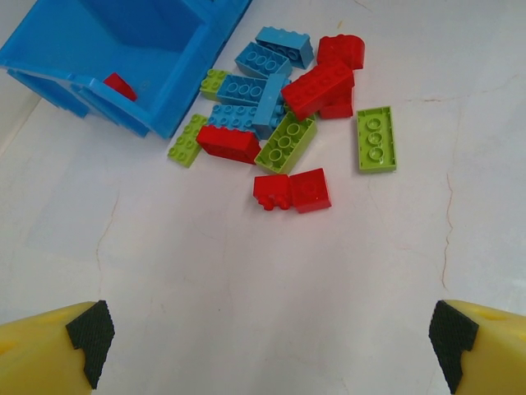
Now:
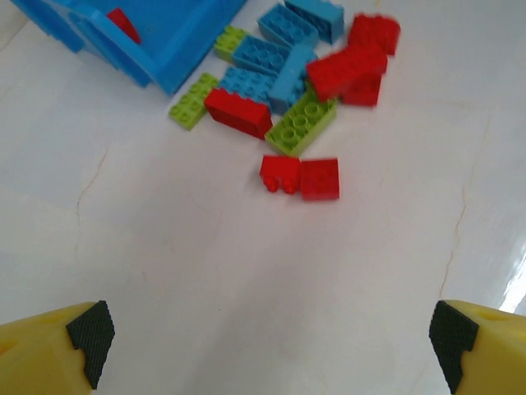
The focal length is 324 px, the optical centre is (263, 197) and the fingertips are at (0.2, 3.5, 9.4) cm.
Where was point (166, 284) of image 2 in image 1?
[183, 313]
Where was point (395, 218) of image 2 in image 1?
[387, 215]
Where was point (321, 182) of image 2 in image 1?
[311, 192]
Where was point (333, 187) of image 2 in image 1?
[323, 195]
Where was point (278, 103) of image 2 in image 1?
[262, 128]
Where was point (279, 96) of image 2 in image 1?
[262, 122]
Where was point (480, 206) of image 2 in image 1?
[466, 191]
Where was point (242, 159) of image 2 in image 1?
[237, 184]
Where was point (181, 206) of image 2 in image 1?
[188, 238]
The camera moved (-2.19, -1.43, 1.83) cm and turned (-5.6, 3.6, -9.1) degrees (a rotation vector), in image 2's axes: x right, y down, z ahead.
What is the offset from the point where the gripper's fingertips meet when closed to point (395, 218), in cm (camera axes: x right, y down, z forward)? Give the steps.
Same point in image 1: (387, 215)
Lens distortion: small
Corrected for the turn = (387, 215) rotated by (5.6, -3.6, 9.1) degrees = (362, 201)
Shift in x = 362 − 395 = -33 px
Pixels from centre = 362 − 263 = 99 px
Depth = (focal length × move right − pixels from centre × move ahead) ÷ shift = (324 × (-2.19) − 99 × 1.83) ÷ (-33) = (-709.56 − 181.17) ÷ (-33) = -890.73 ÷ (-33) = 27.0 cm
Right of the camera = (x − centre x) × depth ÷ focal length = (395 − 263) × 27.0 ÷ 324 = 11.0 cm
Down from the camera = (y − centre y) × depth ÷ focal length = (218 − 197) × 27.0 ÷ 324 = 1.8 cm
From the fingertips = (right, down, depth) − fingertips = (11.0, 1.8, 27.0) − (0.2, 3.5, 9.4) = (10.8, -1.7, 17.6) cm
Is that point where the fingertips would close? no
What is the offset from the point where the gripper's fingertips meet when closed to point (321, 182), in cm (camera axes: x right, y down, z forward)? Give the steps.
Same point in image 1: (311, 192)
Lens distortion: small
Corrected for the turn = (311, 192) rotated by (5.6, -3.6, 9.1) degrees = (293, 167)
Shift in x = 293 − 321 = -28 px
Pixels from centre = 293 − 263 = 30 px
Depth = (focal length × move right − pixels from centre × move ahead) ÷ shift = (324 × (-2.19) − 30 × 1.83) ÷ (-28) = (-709.56 − 54.9) ÷ (-28) = -764.46 ÷ (-28) = 27.3 cm
Right of the camera = (x − centre x) × depth ÷ focal length = (321 − 263) × 27.3 ÷ 324 = 4.9 cm
Down from the camera = (y − centre y) × depth ÷ focal length = (182 − 197) × 27.3 ÷ 324 = -1.3 cm
From the fingertips = (right, down, depth) − fingertips = (4.9, -1.3, 27.3) − (0.2, 3.5, 9.4) = (4.7, -4.8, 17.9) cm
Is that point where the fingertips would close? no
